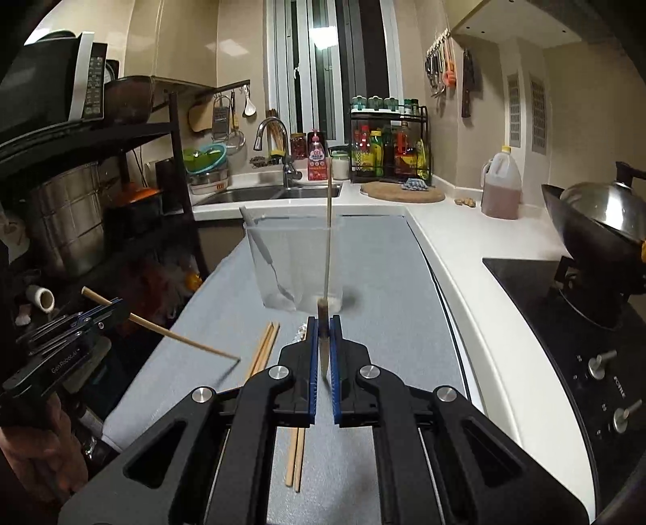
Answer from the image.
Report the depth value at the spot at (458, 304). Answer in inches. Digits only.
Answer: 13.1
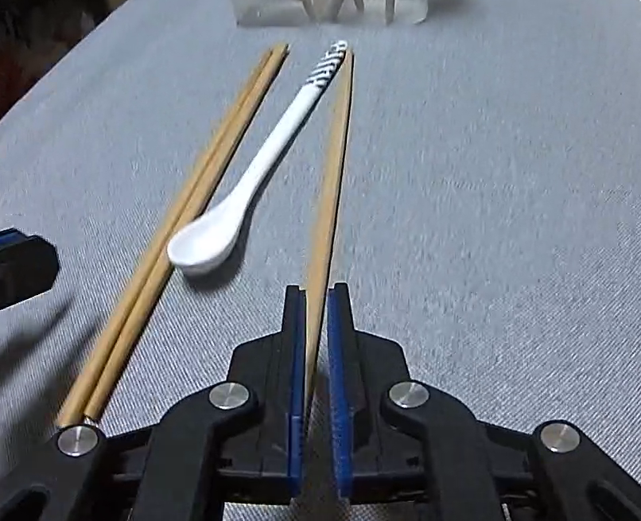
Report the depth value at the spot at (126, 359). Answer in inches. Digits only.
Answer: 6.2
